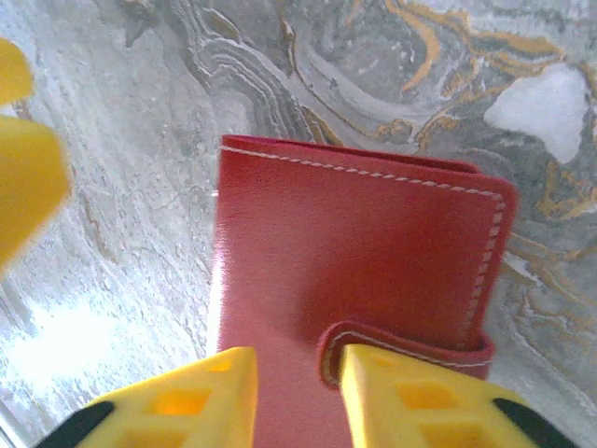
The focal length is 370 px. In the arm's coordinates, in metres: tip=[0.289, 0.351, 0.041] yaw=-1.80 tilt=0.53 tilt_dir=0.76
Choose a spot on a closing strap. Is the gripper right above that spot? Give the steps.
Closing strap: at (409, 346)
Where the gripper would land: (308, 357)
Gap right in the picture ≈ 0.026 m
Gap up in the picture ≈ 0.009 m
Picture right, in the arm's axes = (cos(yaw), sin(yaw)) = (cos(-1.80), sin(-1.80)) = (-0.227, -0.974)
Picture up, in the arm's axes = (-sin(yaw), cos(yaw)) = (0.974, -0.227)
Move = gap right · picture right + gap up · picture up = 0.026 · (-0.227, -0.974) + 0.009 · (0.974, -0.227) = (0.003, -0.027) m
Target = tip + move = (0.289, 0.351) + (0.003, -0.027) = (0.292, 0.324) m
Distance to move = √(0.003² + (-0.027)²) = 0.027 m
Lined up (within 0.02 m)? 0.027 ≥ 0.02, so no
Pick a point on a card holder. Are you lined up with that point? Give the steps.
Card holder: at (374, 233)
Where the gripper would land: (308, 357)
Gap right in the picture ≈ 0.017 m
Gap up in the picture ≈ 0.035 m
Picture right, in the arm's axes = (cos(yaw), sin(yaw)) = (cos(-1.80), sin(-1.80)) = (-0.227, -0.974)
Picture up, in the arm's axes = (-sin(yaw), cos(yaw)) = (0.974, -0.227)
Move = gap right · picture right + gap up · picture up = 0.017 · (-0.227, -0.974) + 0.035 · (0.974, -0.227) = (0.030, -0.025) m
Target = tip + move = (0.289, 0.351) + (0.030, -0.025) = (0.319, 0.326) m
Distance to move = √(0.030² + (-0.025)²) = 0.039 m
Lined up (within 0.02 m)? 0.039 ≥ 0.02, so no
